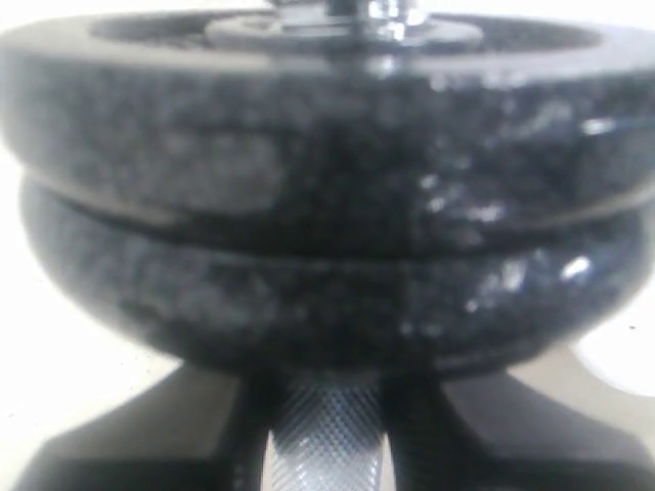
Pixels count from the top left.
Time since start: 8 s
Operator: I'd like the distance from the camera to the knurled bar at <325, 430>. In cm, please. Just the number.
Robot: 9.8
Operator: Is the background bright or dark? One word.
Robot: Bright
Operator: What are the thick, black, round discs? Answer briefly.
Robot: Weight plates
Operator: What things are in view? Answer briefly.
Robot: A dumbbell, gripper fingers, a pale surface
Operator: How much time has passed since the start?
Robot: 8 s
